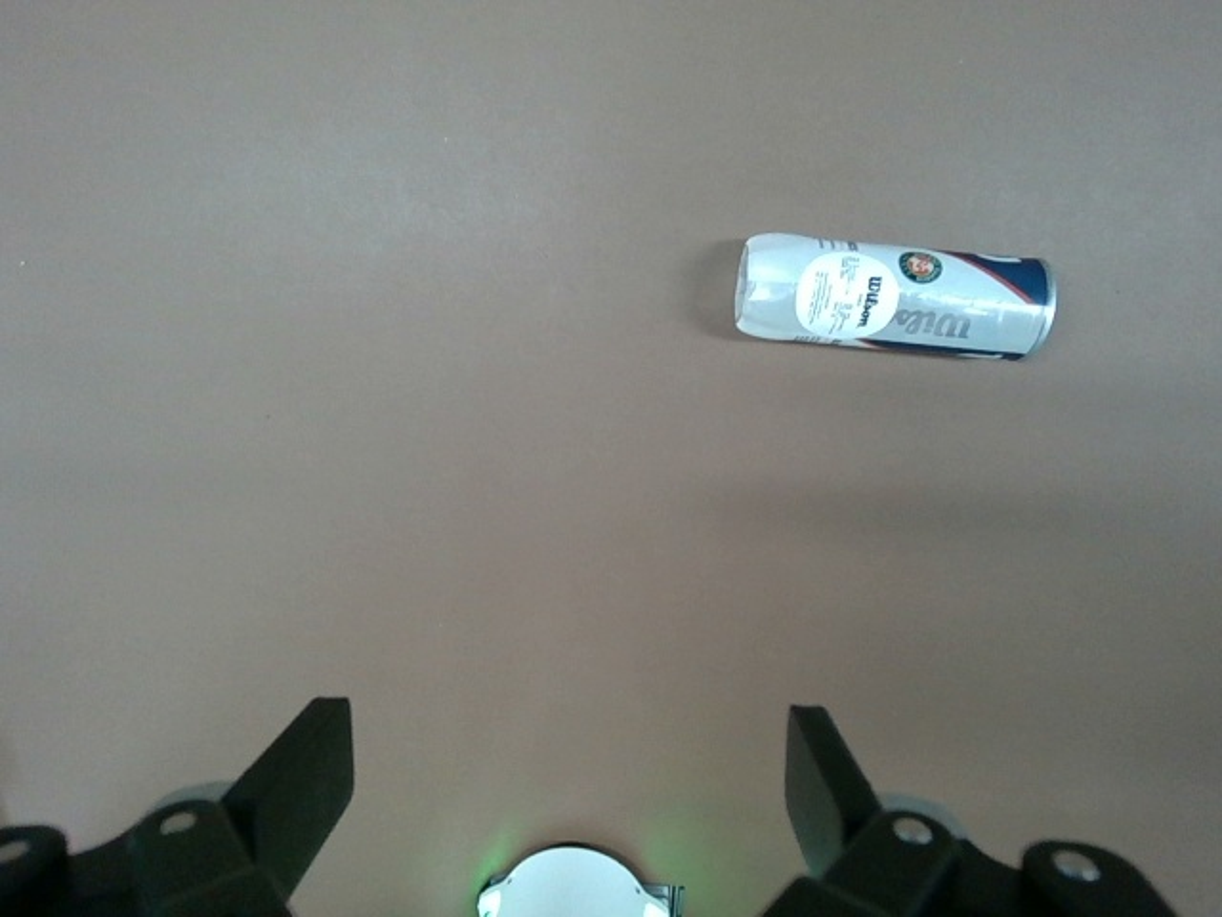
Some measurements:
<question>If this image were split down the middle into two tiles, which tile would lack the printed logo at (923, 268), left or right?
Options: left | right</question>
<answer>left</answer>
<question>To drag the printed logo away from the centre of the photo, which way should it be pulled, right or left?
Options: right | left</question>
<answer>right</answer>
